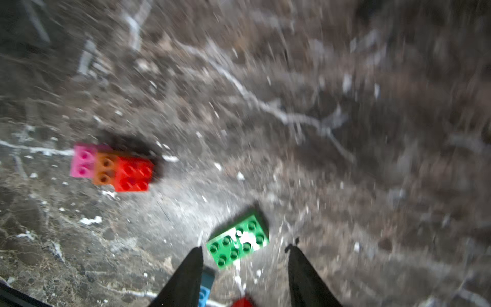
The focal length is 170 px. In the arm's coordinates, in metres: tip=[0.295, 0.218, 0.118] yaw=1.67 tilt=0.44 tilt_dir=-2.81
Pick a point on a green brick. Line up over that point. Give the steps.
Green brick: at (239, 241)
Where the gripper would land: (253, 200)
Offset right in the image ~ -0.015 m
Offset up in the image ~ -0.037 m
Image right, in the arm's axes = (cos(yaw), sin(yaw)) = (cos(1.67), sin(1.67)) = (-0.099, 0.995)
Image up, in the arm's axes = (-sin(yaw), cos(yaw)) = (-0.995, -0.099)
Move = offset right * image right + offset up * image up = -0.015 * (-0.099, 0.995) + (-0.037) * (-0.995, -0.099) = (0.038, -0.011) m
Goal = tip + move = (0.295, 0.218) + (0.038, -0.011) = (0.333, 0.207) m
Distance to move = sqrt(0.038**2 + (-0.011)**2) = 0.040 m
Lined up to begin with (within 0.02 m)? 0.040 >= 0.02, so no
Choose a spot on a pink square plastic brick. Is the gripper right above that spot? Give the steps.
Pink square plastic brick: at (84, 150)
Where the gripper would land: (253, 200)
Offset right in the image ~ -0.178 m
Offset up in the image ~ 0.053 m
Image right, in the arm's axes = (cos(yaw), sin(yaw)) = (cos(1.67), sin(1.67)) = (-0.099, 0.995)
Image up, in the arm's axes = (-sin(yaw), cos(yaw)) = (-0.995, -0.099)
Move = offset right * image right + offset up * image up = -0.178 * (-0.099, 0.995) + 0.053 * (-0.995, -0.099) = (-0.035, -0.182) m
Goal = tip + move = (0.295, 0.218) + (-0.035, -0.182) = (0.260, 0.036) m
Distance to move = sqrt((-0.035)**2 + (-0.182)**2) = 0.185 m
Lined up (within 0.02 m)? 0.185 >= 0.02, so no
